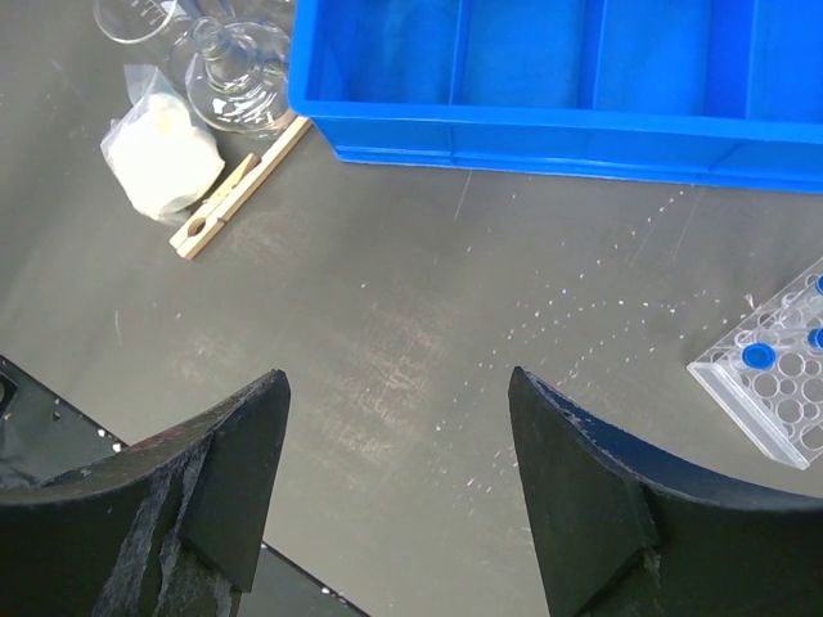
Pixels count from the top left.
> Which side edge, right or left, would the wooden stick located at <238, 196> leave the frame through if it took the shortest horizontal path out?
left
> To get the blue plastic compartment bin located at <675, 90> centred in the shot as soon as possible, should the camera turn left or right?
right
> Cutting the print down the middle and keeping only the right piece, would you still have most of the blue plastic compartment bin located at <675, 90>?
yes
